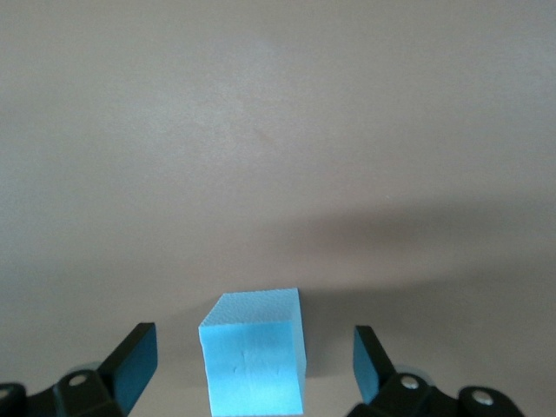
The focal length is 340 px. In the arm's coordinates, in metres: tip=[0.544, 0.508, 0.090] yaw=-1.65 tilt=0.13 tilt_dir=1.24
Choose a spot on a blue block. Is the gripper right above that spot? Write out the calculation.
Blue block: pixel (254, 352)
Where the gripper would land: (280, 278)
Error right in the picture ≈ -0.009 m
Error up in the picture ≈ -0.027 m
Picture right, in the arm's axes = (cos(yaw), sin(yaw)) = (cos(-1.65), sin(-1.65)) = (-0.079, -0.997)
Picture up, in the arm's axes = (-sin(yaw), cos(yaw)) = (0.997, -0.079)
Move = error right × picture right + error up × picture up = -0.009 × (-0.079, -0.997) + (-0.027) × (0.997, -0.079) = (-0.026, 0.011) m
New position = tip + move = (0.544, 0.508) + (-0.026, 0.011) = (0.518, 0.519) m
Distance to move = √((-0.026)² + 0.011²) = 0.028 m
Lined up (within 0.02 m)? 0.028 ≥ 0.02, so no
